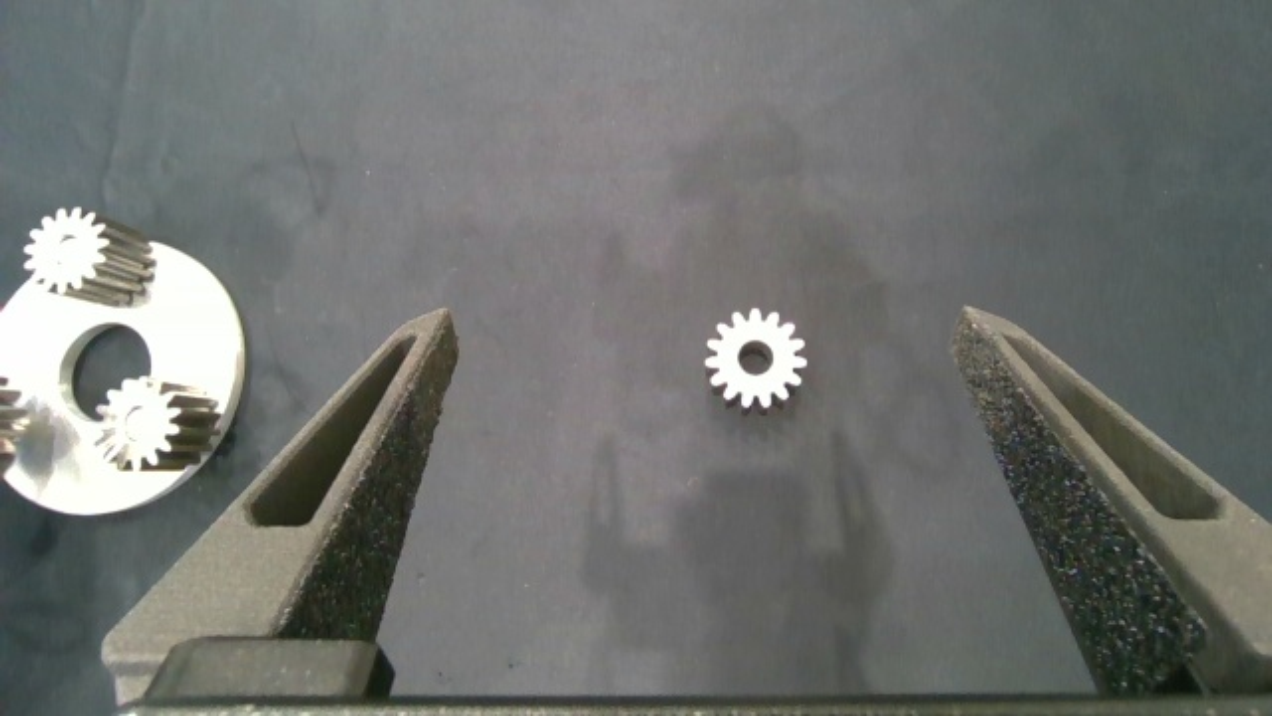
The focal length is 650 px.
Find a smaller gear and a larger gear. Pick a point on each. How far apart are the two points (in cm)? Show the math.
Smaller gear: pixel (161, 416), depth ≈ 28.5 cm
Larger gear: pixel (90, 261), depth ≈ 30.0 cm
Gap in the image plane ≈ 8.4 cm
Depth gap = 30.0 - 28.5 = 1.5 cm
Total distance = √(gap in the image plane² + depth gap²) = √(8.4² + 1.5²) = 8.5 cm
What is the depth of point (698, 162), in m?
0.317
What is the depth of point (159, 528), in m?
0.313
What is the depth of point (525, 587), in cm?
29.1
